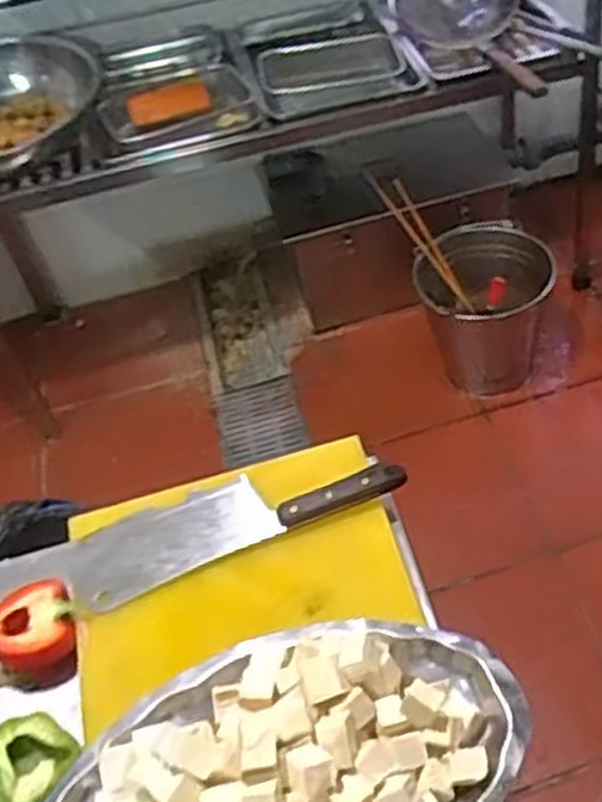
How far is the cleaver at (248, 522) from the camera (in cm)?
83.9
